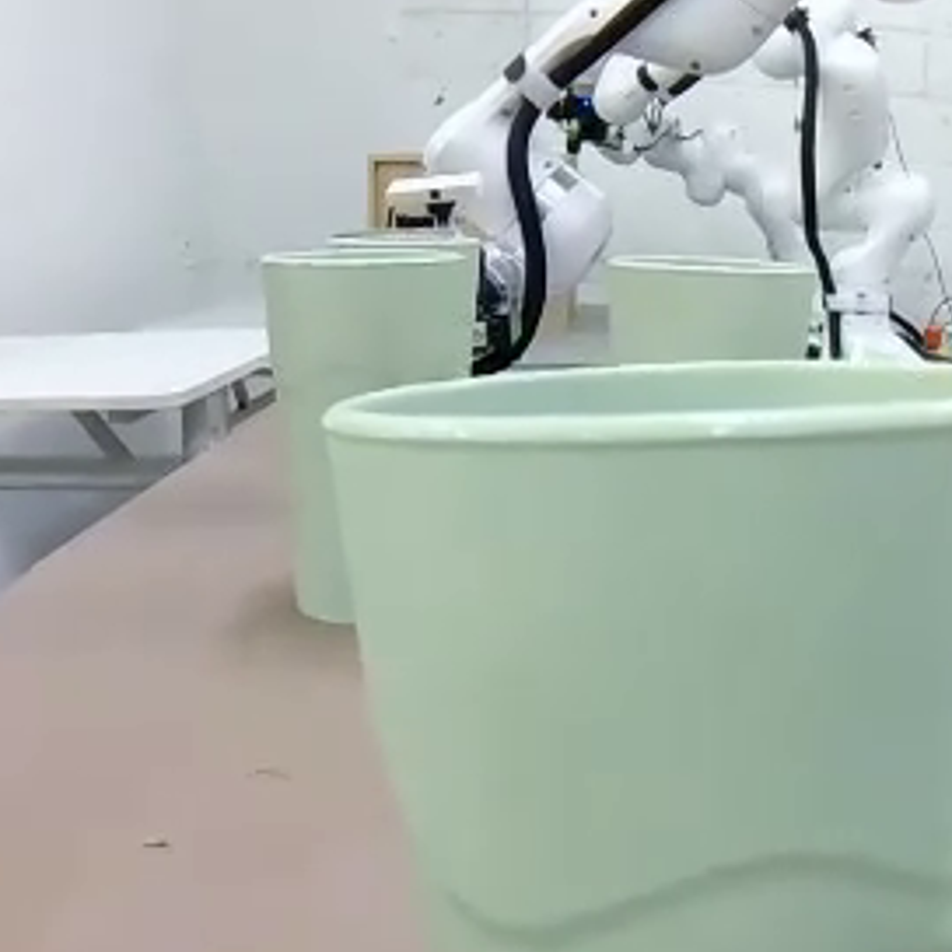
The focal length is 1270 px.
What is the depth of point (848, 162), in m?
1.918
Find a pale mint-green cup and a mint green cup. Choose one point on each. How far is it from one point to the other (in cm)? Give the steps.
Pale mint-green cup: pixel (701, 624), depth ≈ 10.3 cm
Mint green cup: pixel (677, 306), depth ≈ 48.7 cm
Gap in the image plane ≈ 13.9 cm
Depth gap = 48.7 − 10.3 = 38.4 cm
Total distance = √(gap in the image plane² + depth gap²) = √(13.9² + 38.4²) = 40.8 cm
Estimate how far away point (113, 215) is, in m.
2.943
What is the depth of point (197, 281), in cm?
361.6
